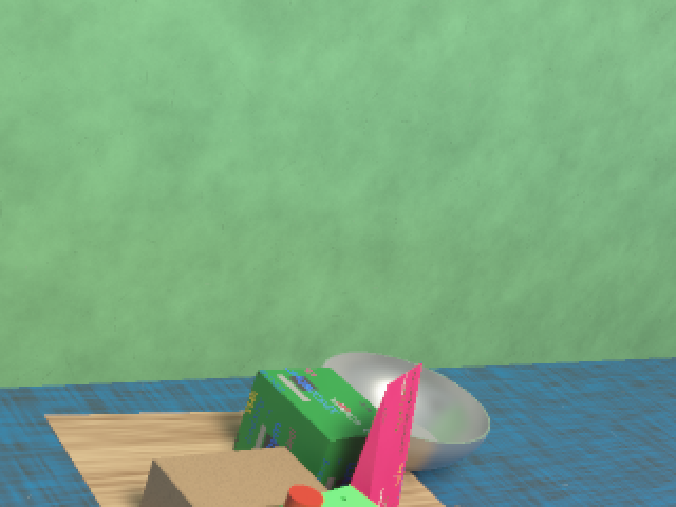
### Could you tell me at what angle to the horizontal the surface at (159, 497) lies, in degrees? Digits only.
90

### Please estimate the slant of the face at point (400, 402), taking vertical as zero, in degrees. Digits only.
11

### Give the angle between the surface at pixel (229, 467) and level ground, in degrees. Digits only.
0

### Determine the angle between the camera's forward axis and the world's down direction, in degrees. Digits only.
72

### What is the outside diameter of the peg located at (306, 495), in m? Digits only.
0.02

